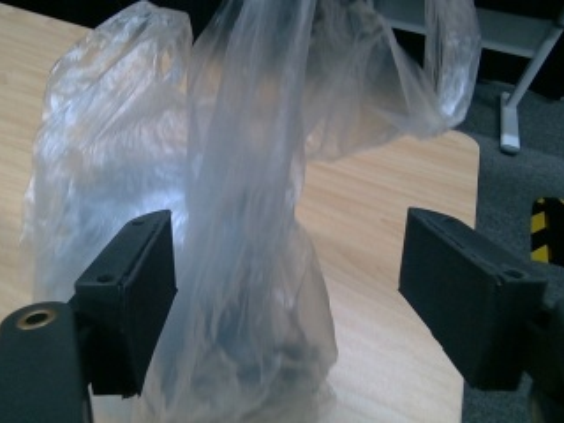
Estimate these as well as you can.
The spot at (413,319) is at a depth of 11.3 inches.
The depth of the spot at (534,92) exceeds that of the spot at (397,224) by 66.0 inches.
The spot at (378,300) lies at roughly 11.6 inches from the camera.
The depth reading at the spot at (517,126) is 68.3 inches.
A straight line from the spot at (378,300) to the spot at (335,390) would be 3.1 inches long.
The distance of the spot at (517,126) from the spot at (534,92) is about 18.1 inches.
